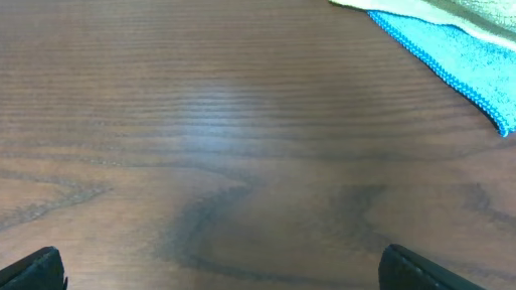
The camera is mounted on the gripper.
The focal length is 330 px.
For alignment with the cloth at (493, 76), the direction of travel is right.
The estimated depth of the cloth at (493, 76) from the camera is 0.21 m.
